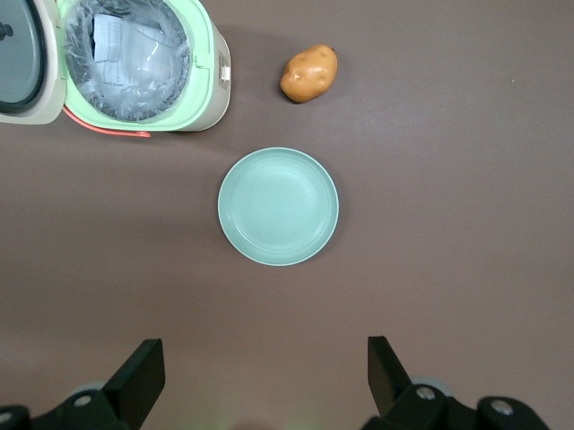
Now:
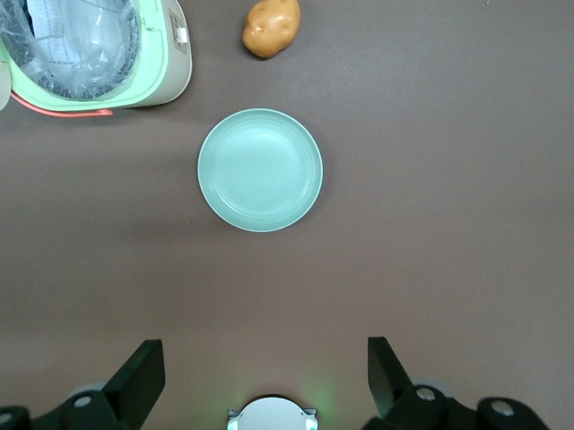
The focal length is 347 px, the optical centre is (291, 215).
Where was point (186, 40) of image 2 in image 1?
[228, 78]
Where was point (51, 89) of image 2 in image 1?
[100, 108]
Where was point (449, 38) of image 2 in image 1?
[474, 107]
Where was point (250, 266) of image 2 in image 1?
[254, 297]
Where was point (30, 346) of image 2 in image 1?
[23, 345]
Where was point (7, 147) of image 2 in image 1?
[44, 150]
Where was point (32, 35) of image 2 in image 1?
[93, 58]
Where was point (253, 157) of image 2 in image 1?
[273, 192]
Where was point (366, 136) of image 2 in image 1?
[384, 187]
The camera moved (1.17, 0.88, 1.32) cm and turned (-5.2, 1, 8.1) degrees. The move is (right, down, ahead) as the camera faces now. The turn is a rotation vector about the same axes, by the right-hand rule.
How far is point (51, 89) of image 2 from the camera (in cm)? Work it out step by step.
In image 1: (100, 108)
Lens distortion: small
Corrected for the turn = (100, 108) rotated by (5.2, -1, -8.1) degrees = (70, 101)
Shift in x = 70 - 51 = 19 px
Pixels from centre = 70 - 291 = -221 px
Depth = (focal length * move right - pixels from centre * move ahead) / shift = (347 * 1.17 - (-221) * 1.32) / 19 = (405.99 - (-291.72)) / 19 = 697.71 / 19 = 36.7 cm
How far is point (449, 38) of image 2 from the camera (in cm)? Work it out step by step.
In image 1: (474, 107)
Lens distortion: small
Corrected for the turn = (474, 107) rotated by (5.2, -1, -8.1) degrees = (453, 47)
Shift in y = 47 - 38 = 9 px, too small to triangulate
Depth ≈ 52.1 cm
